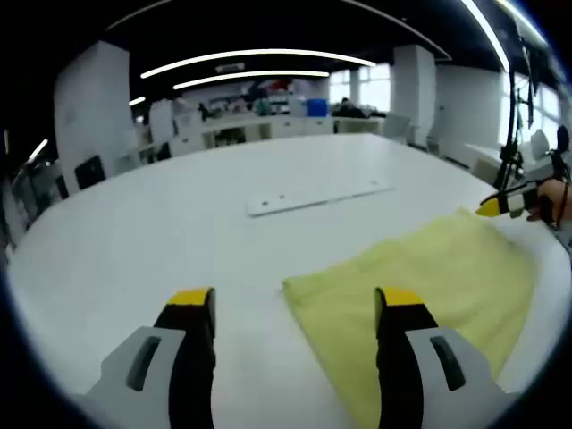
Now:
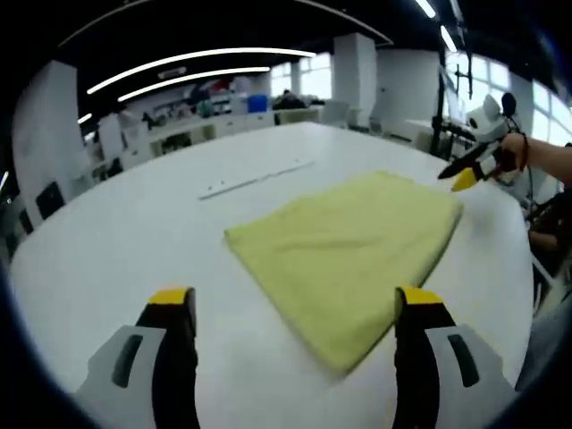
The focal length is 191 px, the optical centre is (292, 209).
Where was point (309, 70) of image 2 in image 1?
[368, 79]
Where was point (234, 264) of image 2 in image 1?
[292, 338]
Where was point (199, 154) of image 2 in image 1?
[253, 154]
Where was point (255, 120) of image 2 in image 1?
[314, 124]
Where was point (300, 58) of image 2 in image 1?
[360, 66]
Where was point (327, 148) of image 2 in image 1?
[402, 171]
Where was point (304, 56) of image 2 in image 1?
[363, 65]
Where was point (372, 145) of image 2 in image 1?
[445, 172]
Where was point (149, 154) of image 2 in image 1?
[201, 144]
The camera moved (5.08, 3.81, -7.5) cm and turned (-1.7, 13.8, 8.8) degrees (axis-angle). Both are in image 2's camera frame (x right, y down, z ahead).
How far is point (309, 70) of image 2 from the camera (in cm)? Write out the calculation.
Same point in image 1: (368, 79)
Lens distortion: too large to triangulate
Estimated depth ≈ 458.7 cm
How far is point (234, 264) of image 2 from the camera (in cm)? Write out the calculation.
Same point in image 1: (292, 338)
Lens distortion: too large to triangulate
Estimated depth ≈ 20.4 cm
